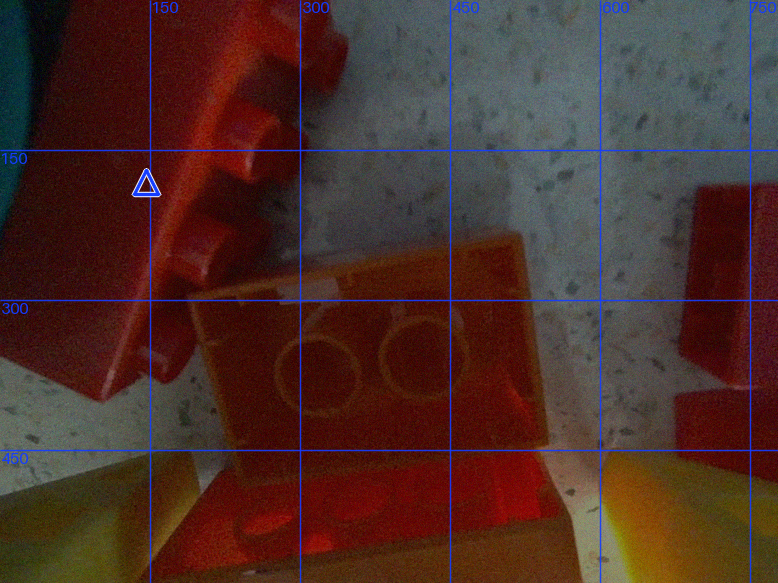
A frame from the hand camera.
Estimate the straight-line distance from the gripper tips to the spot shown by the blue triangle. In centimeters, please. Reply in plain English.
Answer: From the fingertips, the distance to the spot shown by the blue triangle comes to 6.8 cm.
